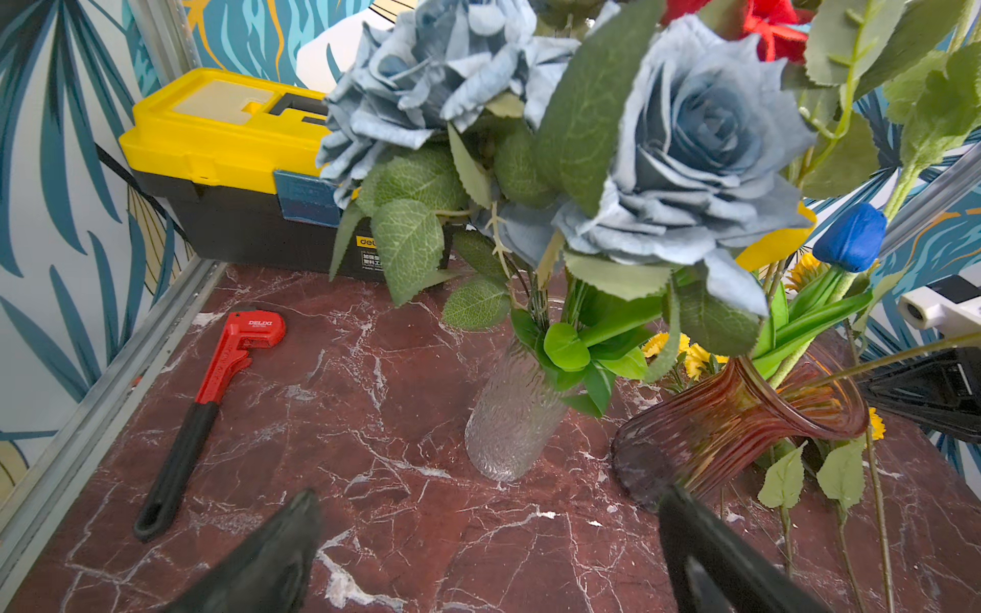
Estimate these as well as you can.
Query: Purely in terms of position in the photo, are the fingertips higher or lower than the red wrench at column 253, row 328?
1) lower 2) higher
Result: 1
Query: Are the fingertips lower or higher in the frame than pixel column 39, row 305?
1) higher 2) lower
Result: 2
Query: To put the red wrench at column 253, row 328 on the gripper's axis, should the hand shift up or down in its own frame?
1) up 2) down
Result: 2
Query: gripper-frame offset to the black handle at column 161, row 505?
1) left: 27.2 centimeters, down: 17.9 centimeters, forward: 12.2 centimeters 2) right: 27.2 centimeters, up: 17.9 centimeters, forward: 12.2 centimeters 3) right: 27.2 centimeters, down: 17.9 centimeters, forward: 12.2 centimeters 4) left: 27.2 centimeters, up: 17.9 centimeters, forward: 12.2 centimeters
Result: 1
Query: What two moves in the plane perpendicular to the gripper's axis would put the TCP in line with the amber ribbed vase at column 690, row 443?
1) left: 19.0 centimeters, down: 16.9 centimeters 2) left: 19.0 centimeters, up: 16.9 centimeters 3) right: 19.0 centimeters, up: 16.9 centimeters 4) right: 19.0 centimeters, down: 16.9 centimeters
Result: 4
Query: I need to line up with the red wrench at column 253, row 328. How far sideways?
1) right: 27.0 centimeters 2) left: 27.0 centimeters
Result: 2
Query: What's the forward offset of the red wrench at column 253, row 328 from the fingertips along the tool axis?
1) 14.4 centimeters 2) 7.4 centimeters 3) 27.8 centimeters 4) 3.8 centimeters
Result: 3
